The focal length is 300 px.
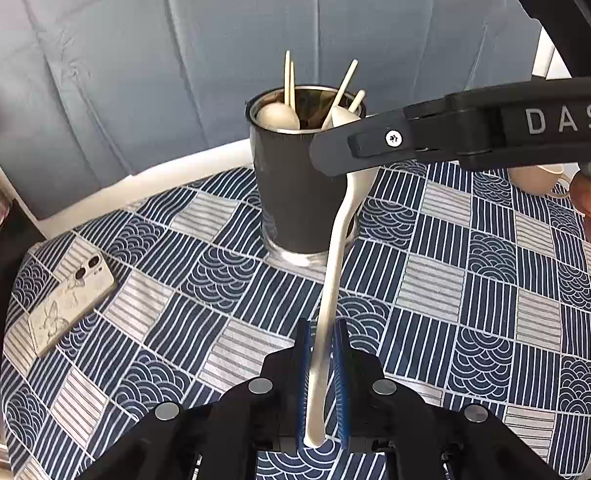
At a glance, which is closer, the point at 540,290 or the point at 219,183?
the point at 540,290

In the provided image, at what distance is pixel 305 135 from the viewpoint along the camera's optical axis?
8.54 inches

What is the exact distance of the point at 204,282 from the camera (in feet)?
1.059

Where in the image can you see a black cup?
(294, 190)

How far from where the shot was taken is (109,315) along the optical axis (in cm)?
29.9

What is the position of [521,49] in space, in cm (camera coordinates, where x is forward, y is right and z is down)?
(44.4, 51.2, -46.1)

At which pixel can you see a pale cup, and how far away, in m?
(538, 178), 0.352 m

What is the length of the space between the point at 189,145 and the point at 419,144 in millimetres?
452

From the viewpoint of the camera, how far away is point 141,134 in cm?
41.0

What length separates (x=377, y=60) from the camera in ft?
1.417

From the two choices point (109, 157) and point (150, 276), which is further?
point (109, 157)

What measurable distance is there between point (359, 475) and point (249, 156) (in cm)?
45.8

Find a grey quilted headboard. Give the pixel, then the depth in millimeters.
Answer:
[150, 59], 327 millimeters

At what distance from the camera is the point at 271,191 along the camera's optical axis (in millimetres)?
274

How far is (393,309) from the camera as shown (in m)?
0.289

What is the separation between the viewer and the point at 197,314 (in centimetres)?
29.8

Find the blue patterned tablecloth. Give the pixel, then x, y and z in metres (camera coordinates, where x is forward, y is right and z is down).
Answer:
(467, 288), at (0.296, 0.193, 0.054)

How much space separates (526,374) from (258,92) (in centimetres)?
51.9

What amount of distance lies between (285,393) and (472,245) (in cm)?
34.4

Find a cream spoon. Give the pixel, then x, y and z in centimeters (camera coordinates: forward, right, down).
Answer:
(335,254), at (13.8, 1.8, 0.7)

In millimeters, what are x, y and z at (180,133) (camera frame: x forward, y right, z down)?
(438, -186, -171)

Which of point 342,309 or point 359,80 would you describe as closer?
point 342,309

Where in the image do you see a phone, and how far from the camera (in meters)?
(71, 298), 0.305 meters
